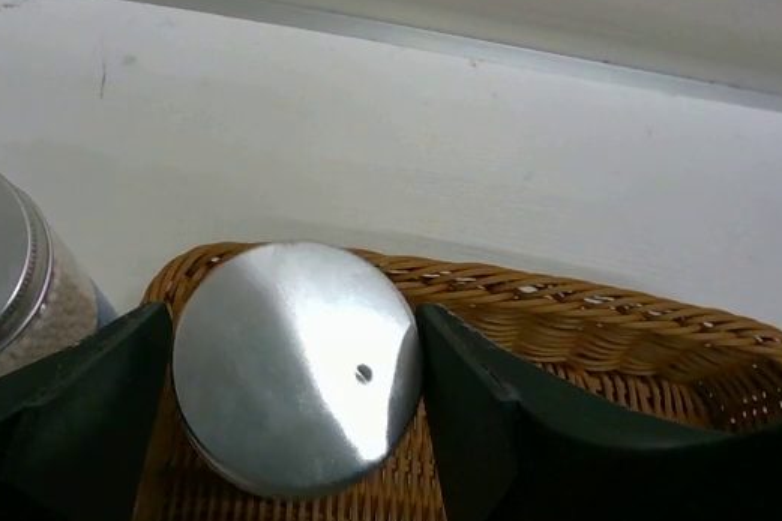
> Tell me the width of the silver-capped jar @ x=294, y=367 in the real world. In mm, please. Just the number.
56
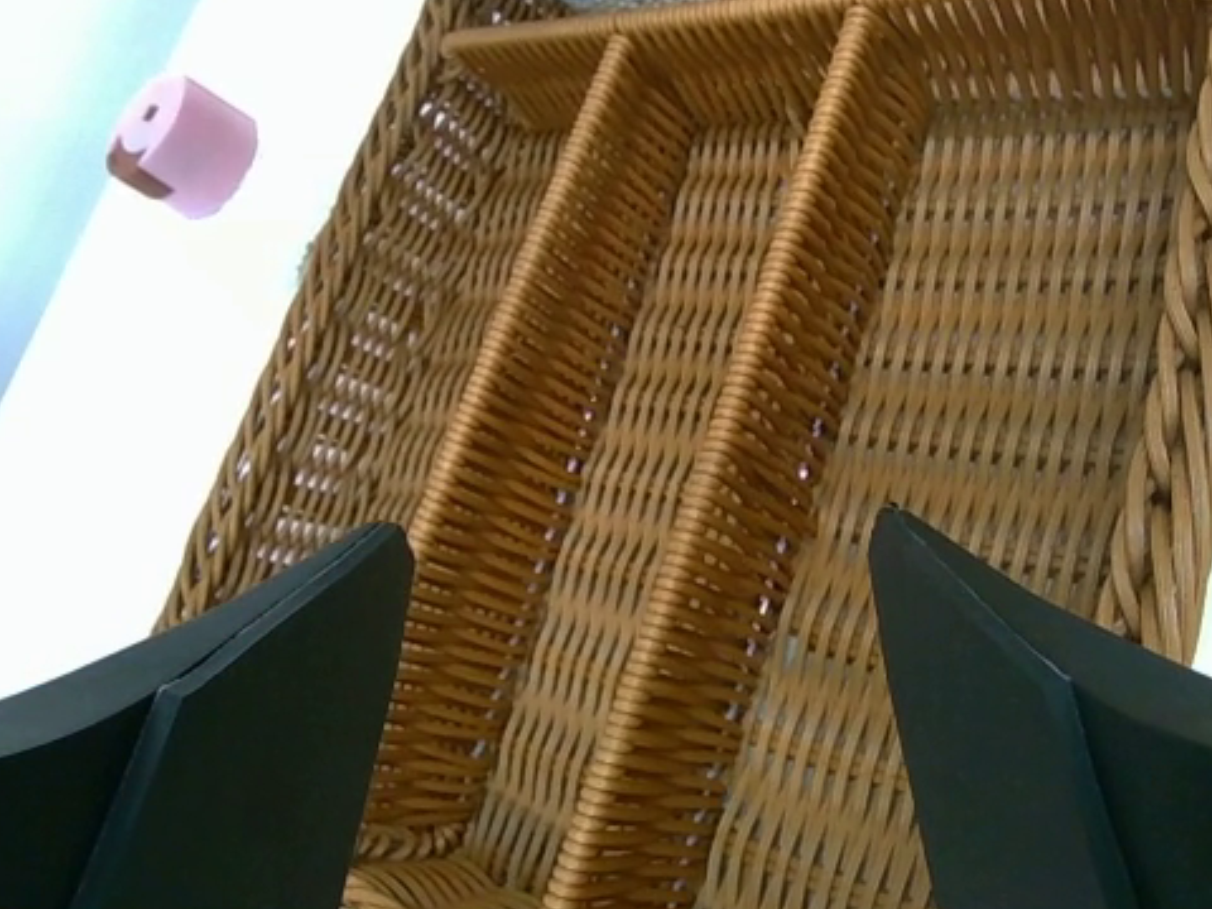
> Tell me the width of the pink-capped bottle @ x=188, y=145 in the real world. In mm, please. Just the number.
48
